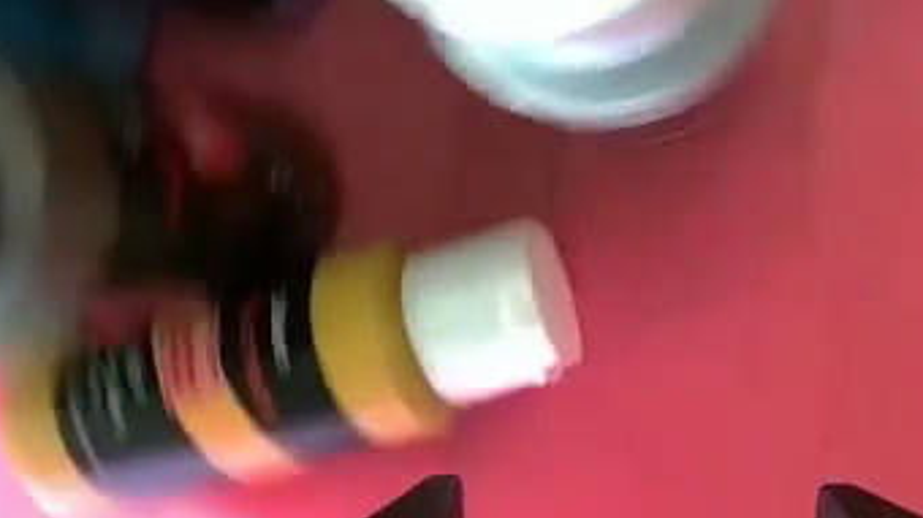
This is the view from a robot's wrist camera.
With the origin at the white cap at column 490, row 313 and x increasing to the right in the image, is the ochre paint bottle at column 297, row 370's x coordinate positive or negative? negative
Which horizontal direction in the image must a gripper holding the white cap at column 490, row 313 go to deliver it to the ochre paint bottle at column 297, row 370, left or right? left
